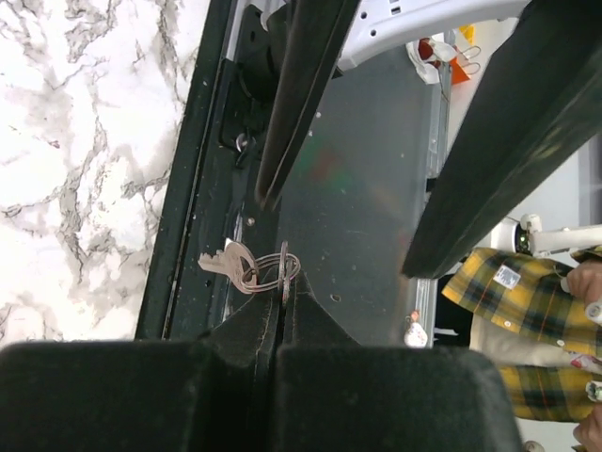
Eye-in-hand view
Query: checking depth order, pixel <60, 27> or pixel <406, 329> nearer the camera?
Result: Pixel <60, 27>
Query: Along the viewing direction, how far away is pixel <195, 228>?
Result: 42.3 cm
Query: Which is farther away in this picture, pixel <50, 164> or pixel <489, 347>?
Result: Pixel <489, 347>
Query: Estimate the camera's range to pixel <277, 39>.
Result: 37.9 cm
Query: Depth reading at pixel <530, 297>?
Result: 86.0 cm
